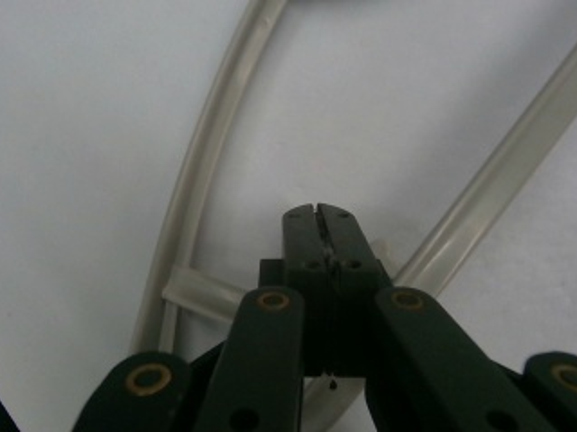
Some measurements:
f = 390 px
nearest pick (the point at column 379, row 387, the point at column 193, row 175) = point at column 379, row 387
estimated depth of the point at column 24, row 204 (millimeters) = 131
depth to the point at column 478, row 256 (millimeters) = 121
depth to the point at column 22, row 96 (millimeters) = 134
